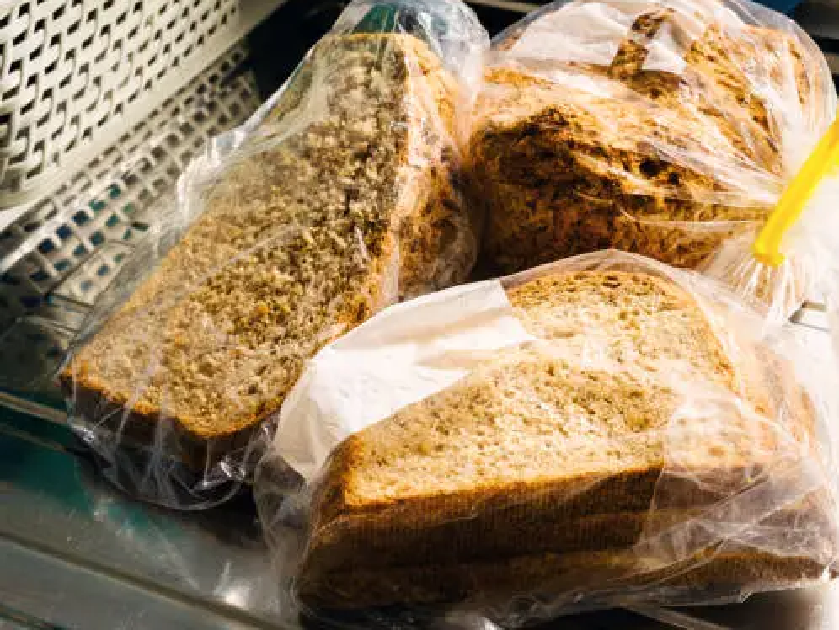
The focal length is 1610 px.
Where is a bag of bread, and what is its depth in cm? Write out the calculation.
Position in the image: (283, 246)
Edge pixels: (106, 474), (465, 9)
Span in pixels = √((465 − 106)² + (474 − 9)²) = 587 px
True span ≈ 23.3 cm
Depth = focal length × true span / span in pixels = 1610 × 23.3 / 587 = 63.9 cm
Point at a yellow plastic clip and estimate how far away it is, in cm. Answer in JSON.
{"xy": [811, 179], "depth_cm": 63.0}
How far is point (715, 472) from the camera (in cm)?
54.7
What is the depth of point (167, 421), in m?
0.607
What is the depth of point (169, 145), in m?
0.794
